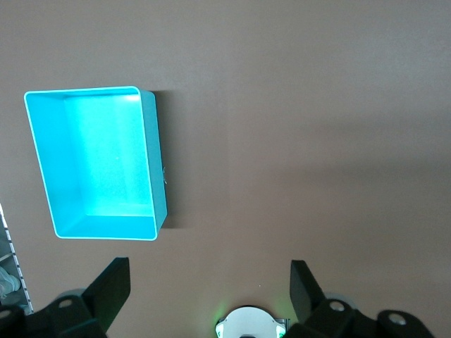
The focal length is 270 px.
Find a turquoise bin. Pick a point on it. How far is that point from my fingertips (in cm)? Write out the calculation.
Where the fingertips would meet: at (210, 275), depth: about 16.4 cm
Turquoise bin: at (96, 139), depth: about 64.8 cm
Ahead = object depth - fingertip depth = 64.8 - 16.4 = 48.4 cm
Right of the fingertips: about -30.3 cm
Down from the fingertips: about -14.1 cm
Straight-line distance = sqrt(ahead^2 + right^2 + down^2) = sqrt(48.4^2 + (-30.3)^2 + (-14.1)^2) = 58.8 cm
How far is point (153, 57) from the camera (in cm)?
58.4
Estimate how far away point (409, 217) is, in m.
0.620
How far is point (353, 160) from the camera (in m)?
0.599
